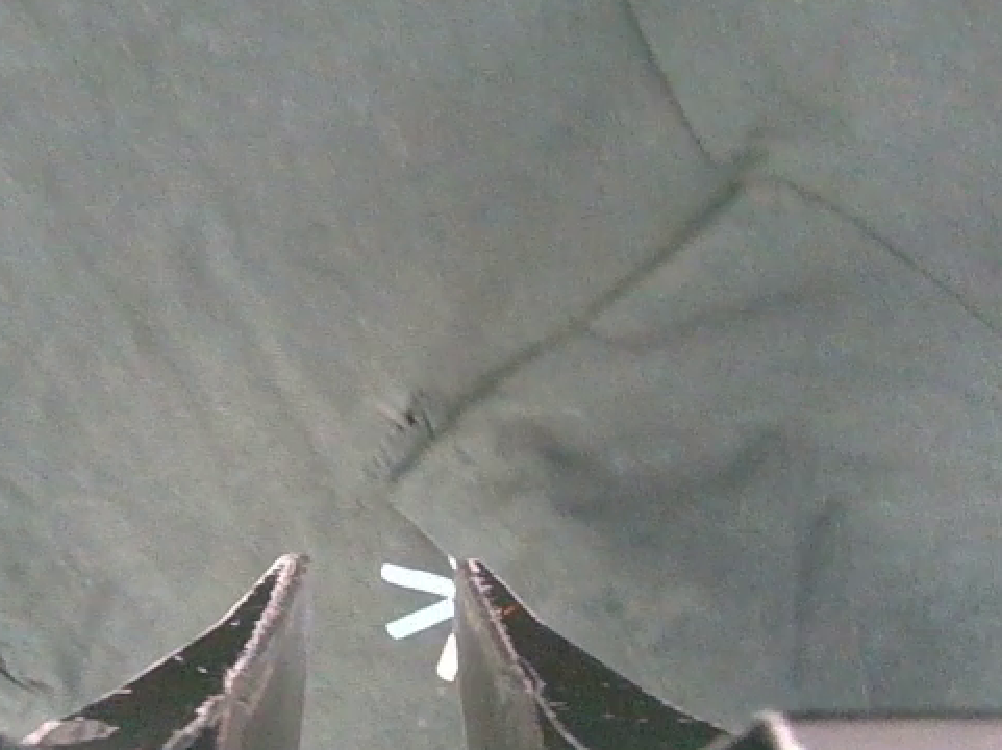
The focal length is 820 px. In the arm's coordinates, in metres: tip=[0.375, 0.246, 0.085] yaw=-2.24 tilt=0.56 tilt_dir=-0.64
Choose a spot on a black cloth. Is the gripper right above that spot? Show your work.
Black cloth: at (142, 282)
Spot straight below the gripper: (388, 458)
Error right in the picture: about -0.062 m
Error up in the picture: about 0.048 m
Picture right, in the arm's axes = (cos(yaw), sin(yaw)) = (cos(-2.24), sin(-2.24)) = (-0.620, -0.784)
Picture up, in the arm's axes = (-sin(yaw), cos(yaw)) = (0.784, -0.620)
Move = error right * picture right + error up * picture up = -0.062 * (-0.620, -0.784) + 0.048 * (0.784, -0.620) = (0.076, 0.019) m
New position = tip + move = (0.375, 0.246) + (0.076, 0.019) = (0.451, 0.265) m
Length of the move = sqrt(0.076^2 + 0.019^2) = 0.078 m
Lined up (within 0.02 m)? 0.078 >= 0.02, so no
